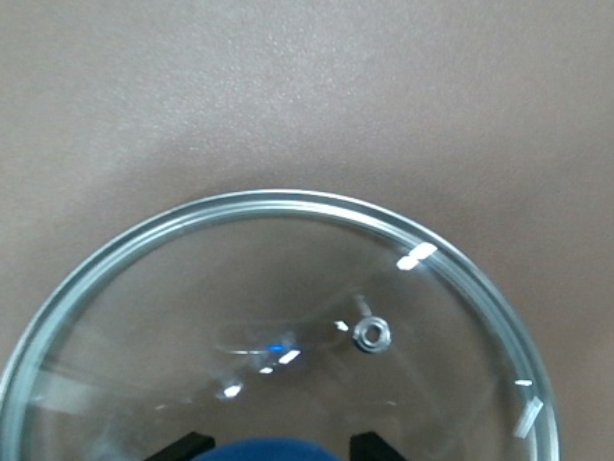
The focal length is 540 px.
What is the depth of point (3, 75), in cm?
15.6
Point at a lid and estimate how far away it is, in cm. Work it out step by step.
Location: (307, 315)
Edge pixels: (17, 348), (534, 350)
Size in pixels = √((534 − 17)² + (350 − 348)²) = 517 px
True size ≈ 16.2 cm
Distance = focal length × true size / size in pixels = 540 × 16.2 / 517 = 16.9 cm
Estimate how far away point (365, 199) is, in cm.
17.0
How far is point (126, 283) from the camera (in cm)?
16.5
